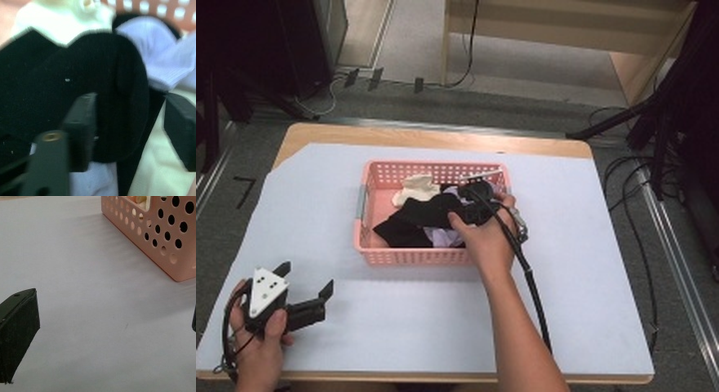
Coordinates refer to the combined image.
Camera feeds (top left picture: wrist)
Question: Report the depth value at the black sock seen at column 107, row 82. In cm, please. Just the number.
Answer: 13.2

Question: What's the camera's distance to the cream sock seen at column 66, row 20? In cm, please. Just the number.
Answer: 16.0

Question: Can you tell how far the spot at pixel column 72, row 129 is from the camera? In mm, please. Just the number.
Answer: 73

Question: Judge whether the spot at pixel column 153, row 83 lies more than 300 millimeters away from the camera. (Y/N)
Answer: N.

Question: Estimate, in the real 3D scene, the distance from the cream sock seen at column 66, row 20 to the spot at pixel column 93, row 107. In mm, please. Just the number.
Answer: 101

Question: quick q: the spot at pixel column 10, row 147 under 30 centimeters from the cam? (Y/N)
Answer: Y.

